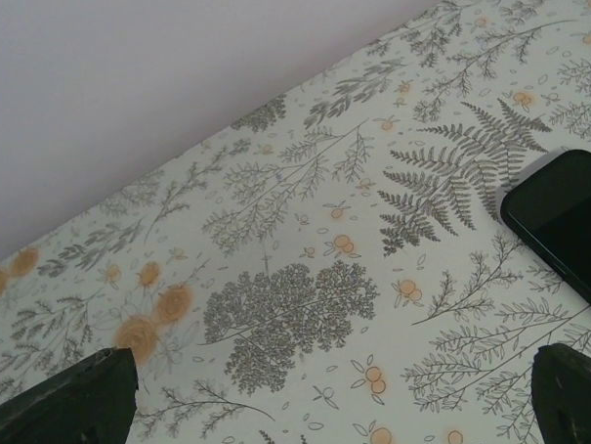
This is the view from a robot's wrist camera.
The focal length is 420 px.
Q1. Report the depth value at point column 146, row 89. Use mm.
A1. 359 millimetres

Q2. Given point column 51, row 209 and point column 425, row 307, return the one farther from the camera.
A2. point column 51, row 209

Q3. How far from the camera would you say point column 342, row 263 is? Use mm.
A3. 308 millimetres

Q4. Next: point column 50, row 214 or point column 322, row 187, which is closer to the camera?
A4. point column 322, row 187

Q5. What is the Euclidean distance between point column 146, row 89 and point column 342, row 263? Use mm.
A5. 218 millimetres

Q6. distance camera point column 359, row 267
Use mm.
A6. 302 millimetres

